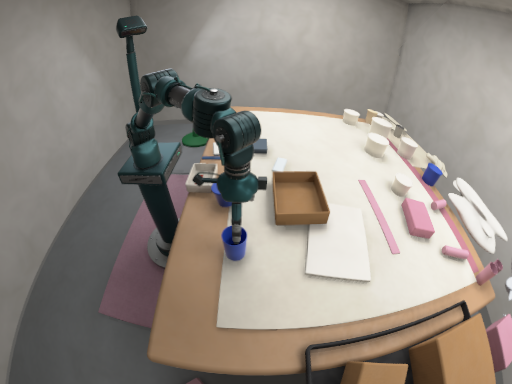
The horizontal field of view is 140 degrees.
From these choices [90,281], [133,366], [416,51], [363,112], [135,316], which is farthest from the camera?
[363,112]

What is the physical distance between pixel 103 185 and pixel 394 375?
2848mm

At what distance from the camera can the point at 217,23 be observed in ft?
7.643

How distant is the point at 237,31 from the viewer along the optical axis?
2429 mm

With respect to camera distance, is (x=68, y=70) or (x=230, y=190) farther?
(x=68, y=70)

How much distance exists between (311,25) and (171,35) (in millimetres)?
2107

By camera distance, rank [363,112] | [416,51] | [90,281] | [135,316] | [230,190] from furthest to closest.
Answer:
[363,112]
[416,51]
[90,281]
[135,316]
[230,190]

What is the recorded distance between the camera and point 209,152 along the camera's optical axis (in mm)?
1254

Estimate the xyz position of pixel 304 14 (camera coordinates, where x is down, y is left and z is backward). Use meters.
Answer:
(-2.568, -0.702, -2.213)

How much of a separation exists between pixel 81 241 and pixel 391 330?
90.95 inches

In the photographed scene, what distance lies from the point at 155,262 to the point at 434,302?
1701 millimetres

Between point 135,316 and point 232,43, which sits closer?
point 135,316

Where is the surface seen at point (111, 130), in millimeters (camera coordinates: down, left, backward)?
(-878, 2062, -2412)

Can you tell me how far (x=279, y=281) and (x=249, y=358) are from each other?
0.280 meters

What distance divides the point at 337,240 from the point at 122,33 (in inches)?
51.98

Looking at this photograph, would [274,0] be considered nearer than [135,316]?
No

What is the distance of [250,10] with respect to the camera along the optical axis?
7.227 feet

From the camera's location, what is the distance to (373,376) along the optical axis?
32.9cm

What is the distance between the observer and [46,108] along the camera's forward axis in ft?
3.888

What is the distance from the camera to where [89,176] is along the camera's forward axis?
203.9cm

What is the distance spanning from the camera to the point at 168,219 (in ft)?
4.145

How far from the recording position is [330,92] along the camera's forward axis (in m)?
3.048

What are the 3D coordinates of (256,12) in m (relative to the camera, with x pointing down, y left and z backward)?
(-2.563, -0.007, -2.225)
